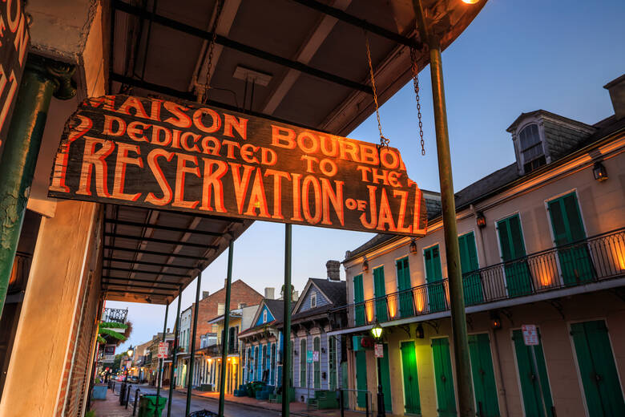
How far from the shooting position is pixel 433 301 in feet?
52.1

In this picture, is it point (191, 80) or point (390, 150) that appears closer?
point (390, 150)

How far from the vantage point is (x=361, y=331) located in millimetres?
19375

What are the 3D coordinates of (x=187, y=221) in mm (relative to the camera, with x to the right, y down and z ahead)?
(-2375, 252, 7684)

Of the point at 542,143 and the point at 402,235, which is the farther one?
the point at 542,143

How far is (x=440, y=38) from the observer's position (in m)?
3.38

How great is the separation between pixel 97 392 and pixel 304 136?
92.7 ft

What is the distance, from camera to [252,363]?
33594 mm

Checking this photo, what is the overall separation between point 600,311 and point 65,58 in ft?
42.2

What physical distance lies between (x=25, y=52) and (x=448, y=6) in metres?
2.94

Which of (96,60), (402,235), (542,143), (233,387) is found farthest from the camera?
(233,387)

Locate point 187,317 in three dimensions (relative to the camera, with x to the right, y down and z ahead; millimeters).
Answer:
(-16904, 14839, 54688)

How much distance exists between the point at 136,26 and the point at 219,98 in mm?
1233

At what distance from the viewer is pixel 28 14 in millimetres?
1984

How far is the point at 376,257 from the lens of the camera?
19.9 m

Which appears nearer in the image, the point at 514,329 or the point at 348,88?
the point at 348,88

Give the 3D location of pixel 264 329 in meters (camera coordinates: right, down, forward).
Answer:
(-3.57, 9.08, 30.16)

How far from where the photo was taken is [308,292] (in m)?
28.3

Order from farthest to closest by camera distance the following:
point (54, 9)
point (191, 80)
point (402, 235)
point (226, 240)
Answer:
point (226, 240) → point (191, 80) → point (402, 235) → point (54, 9)

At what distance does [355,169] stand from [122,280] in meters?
11.6

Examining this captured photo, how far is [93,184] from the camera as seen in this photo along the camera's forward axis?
2.31 m

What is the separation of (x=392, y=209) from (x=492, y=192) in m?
12.0

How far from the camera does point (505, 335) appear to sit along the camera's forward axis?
13055 millimetres
